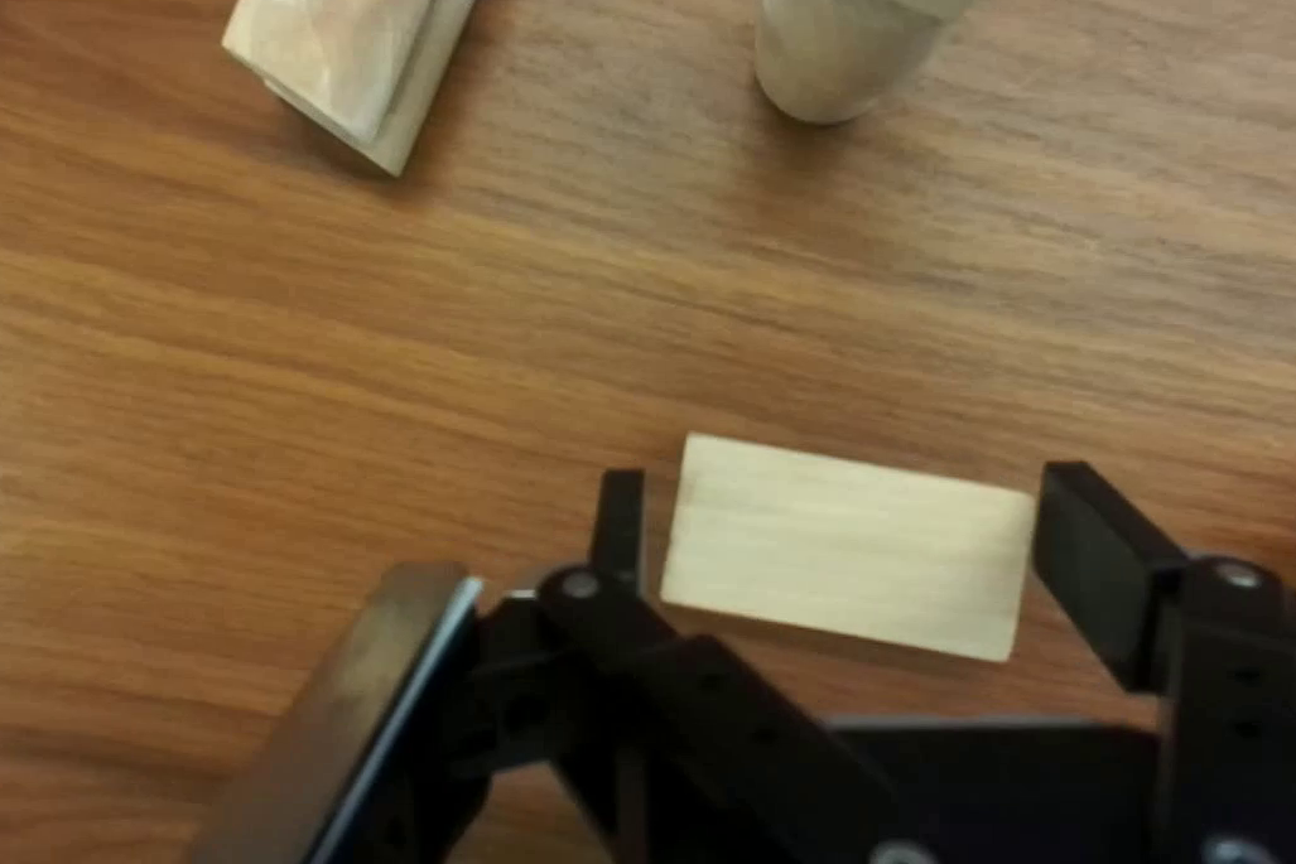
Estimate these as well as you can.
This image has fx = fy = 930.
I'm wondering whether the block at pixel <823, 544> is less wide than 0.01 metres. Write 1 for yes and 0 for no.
0
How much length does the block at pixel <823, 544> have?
I make the block at pixel <823, 544> about 0.062 metres.
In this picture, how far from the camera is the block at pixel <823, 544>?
0.164 metres from the camera.
